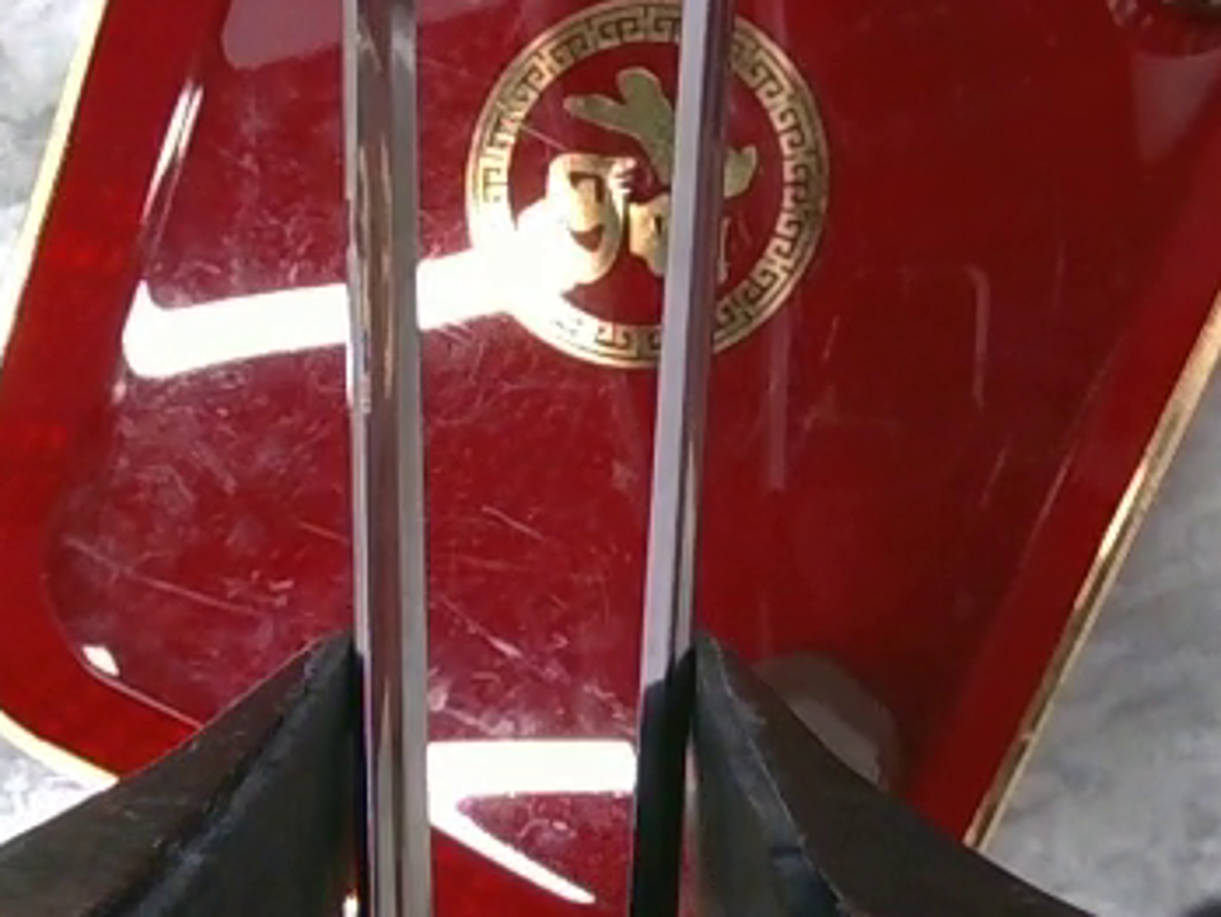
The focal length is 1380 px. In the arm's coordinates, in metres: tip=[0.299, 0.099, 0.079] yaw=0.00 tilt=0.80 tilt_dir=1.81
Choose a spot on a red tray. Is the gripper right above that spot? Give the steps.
Red tray: at (1012, 180)
Spot straight below the gripper: (648, 577)
Offset right in the image ≈ 0.053 m
Offset up in the image ≈ 0.060 m
Image right, in the arm's axes = (cos(yaw), sin(yaw)) = (cos(0.00), sin(0.00)) = (1.000, 0.000)
Image up, in the arm's axes = (-sin(yaw), cos(yaw)) = (0.000, 1.000)
Move = offset right × image right + offset up × image up = 0.053 × (1.000, 0.000) + 0.060 × (0.000, 1.000) = (0.053, 0.060) m
New position = tip + move = (0.299, 0.099) + (0.053, 0.060) = (0.352, 0.159) m
Distance to move = √(0.053² + 0.060²) = 0.080 m
Lined up (within 0.02 m)? 0.080 ≥ 0.02, so no
